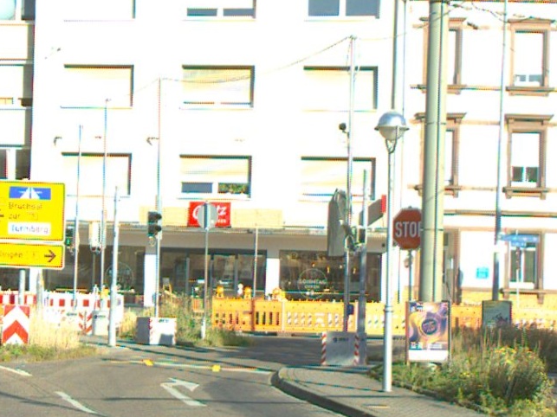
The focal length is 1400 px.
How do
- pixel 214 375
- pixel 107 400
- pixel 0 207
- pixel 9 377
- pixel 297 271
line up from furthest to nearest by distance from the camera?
pixel 297 271, pixel 0 207, pixel 214 375, pixel 9 377, pixel 107 400

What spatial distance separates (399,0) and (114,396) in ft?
106

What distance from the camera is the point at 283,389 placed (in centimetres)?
2116

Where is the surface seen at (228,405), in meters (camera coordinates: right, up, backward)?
(-0.63, -2.38, -17.76)

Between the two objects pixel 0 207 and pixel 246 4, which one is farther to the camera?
pixel 246 4

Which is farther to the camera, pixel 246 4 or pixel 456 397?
pixel 246 4

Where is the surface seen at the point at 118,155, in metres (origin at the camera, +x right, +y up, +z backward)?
(-5.66, 1.81, -49.39)

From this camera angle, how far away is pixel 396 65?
49.1 meters

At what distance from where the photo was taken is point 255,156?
49.1m

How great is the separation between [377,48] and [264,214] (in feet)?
22.4

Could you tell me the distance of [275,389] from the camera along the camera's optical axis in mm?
21060

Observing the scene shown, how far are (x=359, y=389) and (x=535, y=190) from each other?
31012 mm

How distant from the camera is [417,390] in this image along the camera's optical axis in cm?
1966

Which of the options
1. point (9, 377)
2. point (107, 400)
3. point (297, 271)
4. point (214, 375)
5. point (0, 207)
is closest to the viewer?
point (107, 400)

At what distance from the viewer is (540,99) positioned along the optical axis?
49.8 metres

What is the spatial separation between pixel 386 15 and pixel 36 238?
2331cm

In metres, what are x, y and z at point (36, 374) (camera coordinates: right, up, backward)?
(-3.88, -2.55, -22.21)

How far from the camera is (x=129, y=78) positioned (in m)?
49.6

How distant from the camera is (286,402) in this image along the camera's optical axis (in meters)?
18.8

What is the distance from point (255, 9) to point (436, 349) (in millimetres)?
29041

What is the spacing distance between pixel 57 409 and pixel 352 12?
39.2m

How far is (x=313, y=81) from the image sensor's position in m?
49.5
